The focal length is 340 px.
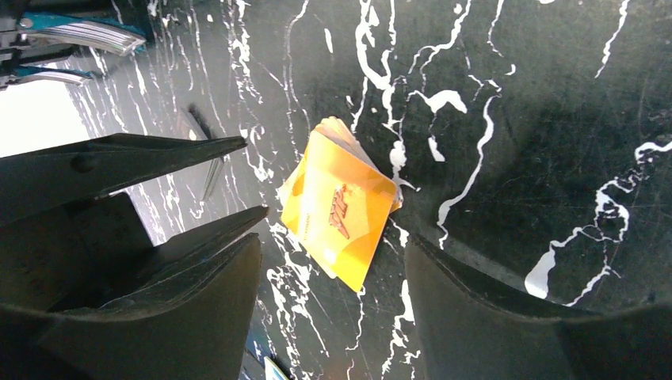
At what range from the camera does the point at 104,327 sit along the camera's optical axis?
0.048m

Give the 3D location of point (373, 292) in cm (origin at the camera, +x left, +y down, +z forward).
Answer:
(-2.3, 6.1, 21.2)

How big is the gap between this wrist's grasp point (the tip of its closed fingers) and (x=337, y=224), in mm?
40

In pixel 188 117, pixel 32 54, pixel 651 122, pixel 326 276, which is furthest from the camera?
pixel 32 54

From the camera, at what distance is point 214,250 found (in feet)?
0.597

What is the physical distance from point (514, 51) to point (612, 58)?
0.083ft

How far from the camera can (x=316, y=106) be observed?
17.9cm

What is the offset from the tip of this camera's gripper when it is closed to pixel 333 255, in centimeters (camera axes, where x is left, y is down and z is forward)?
(0.0, 1.8, 5.5)

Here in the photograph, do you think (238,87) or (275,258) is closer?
(238,87)

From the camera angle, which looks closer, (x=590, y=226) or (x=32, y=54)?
(x=590, y=226)

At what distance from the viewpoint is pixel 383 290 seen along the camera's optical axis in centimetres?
20.4

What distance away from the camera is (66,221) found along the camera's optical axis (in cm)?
15.7

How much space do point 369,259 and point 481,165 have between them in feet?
0.260

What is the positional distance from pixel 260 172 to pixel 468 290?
0.189 m

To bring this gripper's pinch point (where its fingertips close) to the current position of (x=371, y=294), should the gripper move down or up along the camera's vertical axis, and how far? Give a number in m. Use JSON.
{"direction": "down", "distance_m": 0.044}

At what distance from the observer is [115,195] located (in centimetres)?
19.4

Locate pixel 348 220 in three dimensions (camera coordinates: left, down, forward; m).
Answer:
(-0.006, 0.014, 0.181)

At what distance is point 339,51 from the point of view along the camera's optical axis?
0.154 m

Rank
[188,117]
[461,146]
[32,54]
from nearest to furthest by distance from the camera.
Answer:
[461,146] < [188,117] < [32,54]

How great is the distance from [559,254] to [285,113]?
0.492 ft

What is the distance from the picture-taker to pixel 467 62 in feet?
0.386

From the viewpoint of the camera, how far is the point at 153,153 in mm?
161

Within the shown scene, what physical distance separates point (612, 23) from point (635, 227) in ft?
0.196

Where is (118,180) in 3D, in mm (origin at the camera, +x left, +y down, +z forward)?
(97, -6, 151)

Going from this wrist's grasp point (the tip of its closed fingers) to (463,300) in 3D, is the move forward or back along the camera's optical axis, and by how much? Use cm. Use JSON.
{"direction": "back", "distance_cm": 6.9}

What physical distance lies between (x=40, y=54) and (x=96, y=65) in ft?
0.209
